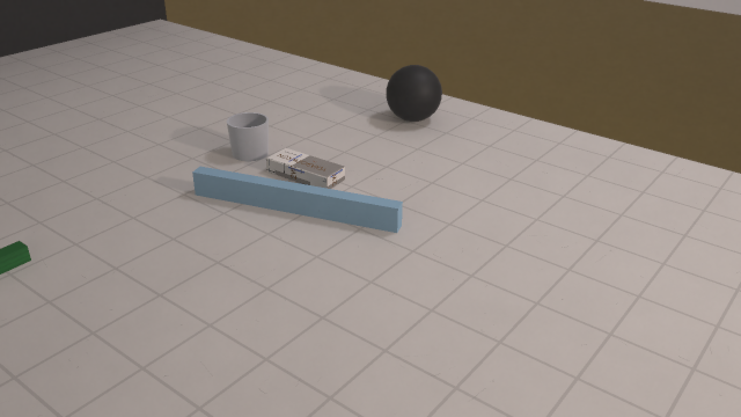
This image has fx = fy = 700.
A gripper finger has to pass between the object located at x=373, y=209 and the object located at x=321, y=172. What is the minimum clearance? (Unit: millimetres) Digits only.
30
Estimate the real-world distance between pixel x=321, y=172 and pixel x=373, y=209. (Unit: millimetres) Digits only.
81
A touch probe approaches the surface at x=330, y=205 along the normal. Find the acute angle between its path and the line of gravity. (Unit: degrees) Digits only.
90
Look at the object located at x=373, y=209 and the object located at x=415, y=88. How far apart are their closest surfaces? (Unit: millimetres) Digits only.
179
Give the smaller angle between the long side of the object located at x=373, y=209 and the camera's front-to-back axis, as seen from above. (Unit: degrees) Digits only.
71
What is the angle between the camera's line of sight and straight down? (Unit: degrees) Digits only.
60
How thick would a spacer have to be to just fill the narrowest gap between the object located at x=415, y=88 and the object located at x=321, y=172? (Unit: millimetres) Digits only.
123
